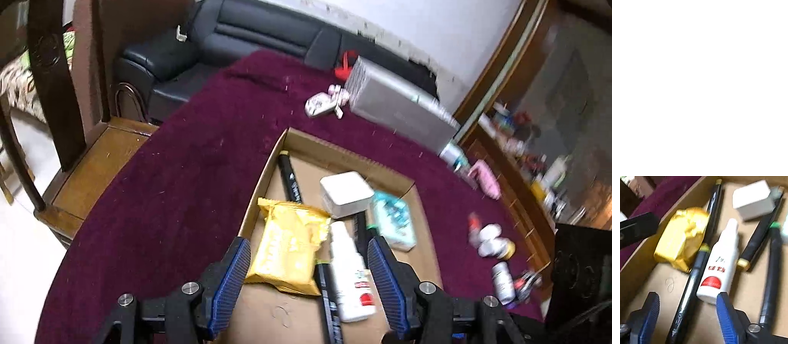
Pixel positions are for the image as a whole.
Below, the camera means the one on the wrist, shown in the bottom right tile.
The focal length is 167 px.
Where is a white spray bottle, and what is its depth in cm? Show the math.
Position in the image: (721, 262)
Edge pixels: (709, 256), (736, 266)
Span in pixels = √((736 − 709)² + (266 − 256)²) = 29 px
True span ≈ 2.8 cm
Depth = focal length × true span ÷ span in pixels = 167 × 2.8 ÷ 29 = 16.1 cm
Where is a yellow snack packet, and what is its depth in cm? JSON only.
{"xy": [680, 239], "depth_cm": 18.1}
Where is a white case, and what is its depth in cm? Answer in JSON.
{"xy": [753, 200], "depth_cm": 18.2}
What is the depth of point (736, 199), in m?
0.192
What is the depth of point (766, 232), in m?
0.170
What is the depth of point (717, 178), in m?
0.269
